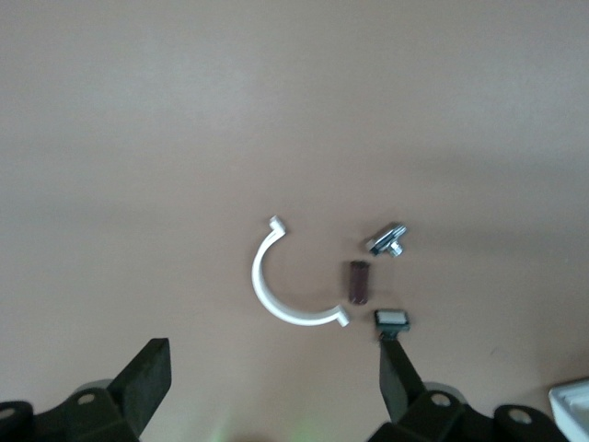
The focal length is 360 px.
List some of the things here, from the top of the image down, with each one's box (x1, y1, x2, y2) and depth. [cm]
1. white curved handle: [251, 216, 350, 327], 55.2 cm
2. shiny metal fitting: [365, 223, 407, 257], 51.1 cm
3. dark brown cylinder: [349, 261, 370, 305], 52.3 cm
4. black plastic part: [374, 309, 410, 341], 54.7 cm

